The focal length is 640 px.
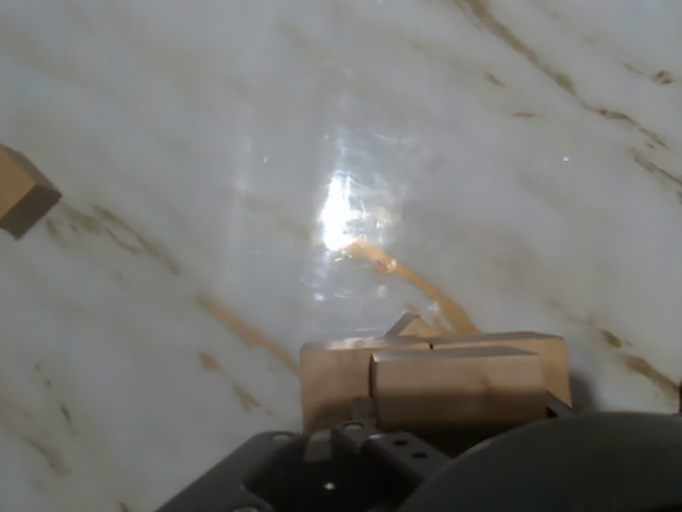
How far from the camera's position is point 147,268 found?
0.335 meters

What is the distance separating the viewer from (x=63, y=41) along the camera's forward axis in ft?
1.130

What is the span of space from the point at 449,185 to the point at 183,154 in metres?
0.142

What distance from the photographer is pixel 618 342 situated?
1.095 ft

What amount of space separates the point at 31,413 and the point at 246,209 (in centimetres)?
15.0

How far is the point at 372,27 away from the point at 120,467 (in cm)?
26.4

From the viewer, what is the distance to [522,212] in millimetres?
339

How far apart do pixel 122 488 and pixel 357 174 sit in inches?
7.90

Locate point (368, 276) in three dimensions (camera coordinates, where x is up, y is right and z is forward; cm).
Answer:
(-1.1, 1.5, 33.6)

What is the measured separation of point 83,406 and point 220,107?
17.0 centimetres

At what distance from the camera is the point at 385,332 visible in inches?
13.12

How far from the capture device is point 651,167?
341mm

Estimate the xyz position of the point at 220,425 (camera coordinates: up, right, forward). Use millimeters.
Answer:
(-87, -61, 329)

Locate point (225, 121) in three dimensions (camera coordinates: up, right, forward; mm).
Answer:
(71, -62, 342)

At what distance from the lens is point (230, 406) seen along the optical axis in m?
0.330

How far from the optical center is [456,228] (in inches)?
13.31

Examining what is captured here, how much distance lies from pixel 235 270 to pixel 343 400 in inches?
4.84

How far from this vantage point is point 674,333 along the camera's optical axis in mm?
334
